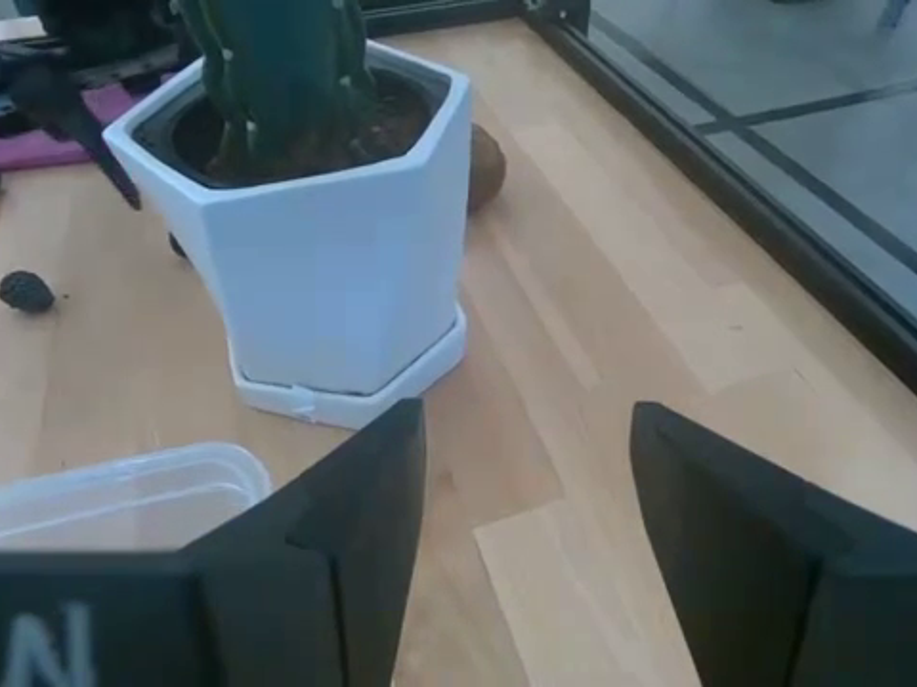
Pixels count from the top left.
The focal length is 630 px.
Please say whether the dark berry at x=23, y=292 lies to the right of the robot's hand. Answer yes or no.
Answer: no
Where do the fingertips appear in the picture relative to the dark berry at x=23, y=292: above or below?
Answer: Below.
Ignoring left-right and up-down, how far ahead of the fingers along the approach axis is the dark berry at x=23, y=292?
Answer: Approx. 24.3 cm.
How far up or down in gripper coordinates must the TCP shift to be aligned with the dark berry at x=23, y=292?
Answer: 4.1 cm down.
